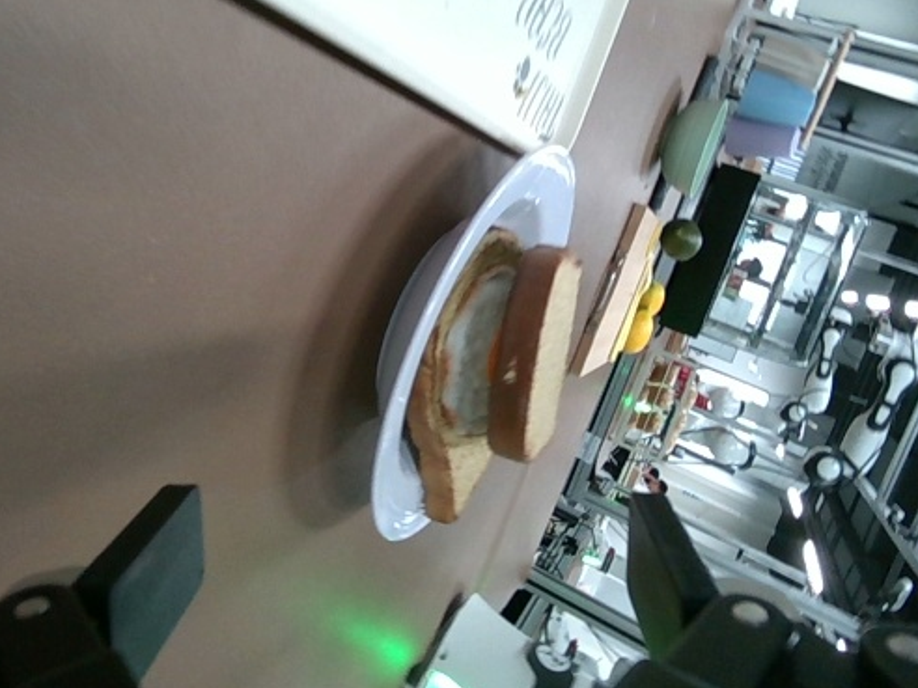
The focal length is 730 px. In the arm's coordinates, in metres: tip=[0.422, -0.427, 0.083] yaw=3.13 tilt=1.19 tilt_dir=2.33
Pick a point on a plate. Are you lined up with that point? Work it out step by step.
Plate: at (402, 502)
Going straight down, the gripper lands at: (133, 371)
Error right in the image ≈ 0.069 m
Error up in the image ≈ -0.184 m
Image right, in the arm's axes = (cos(yaw), sin(yaw)) = (cos(3.13), sin(3.13)) = (-1.000, 0.012)
Image up, in the arm's axes = (-sin(yaw), cos(yaw)) = (-0.012, -1.000)
Move = error right * image right + error up * image up = 0.069 * (-1.000, 0.012) + (-0.184) * (-0.012, -1.000) = (-0.067, 0.185) m
Target = tip + move = (0.422, -0.427) + (-0.067, 0.185) = (0.355, -0.242) m
Distance to move = sqrt((-0.067)^2 + 0.185^2) = 0.197 m
Lined up (within 0.02 m)? 0.197 >= 0.02, so no
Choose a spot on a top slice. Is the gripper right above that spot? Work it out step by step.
Top slice: at (534, 355)
Going straight down, the gripper lands at: (133, 371)
Error right in the image ≈ 0.129 m
Error up in the image ≈ -0.107 m, after correcting for the viewing angle (in raw pixels, the point is above the landing spot)
Image right, in the arm's axes = (cos(yaw), sin(yaw)) = (cos(3.13), sin(3.13)) = (-1.000, 0.012)
Image up, in the arm's axes = (-sin(yaw), cos(yaw)) = (-0.012, -1.000)
Move = error right * image right + error up * image up = 0.129 * (-1.000, 0.012) + (-0.107) * (-0.012, -1.000) = (-0.128, 0.109) m
Target = tip + move = (0.422, -0.427) + (-0.128, 0.109) = (0.294, -0.318) m
Distance to move = sqrt((-0.128)^2 + 0.109^2) = 0.168 m
Lined up (within 0.02 m)? 0.168 >= 0.02, so no
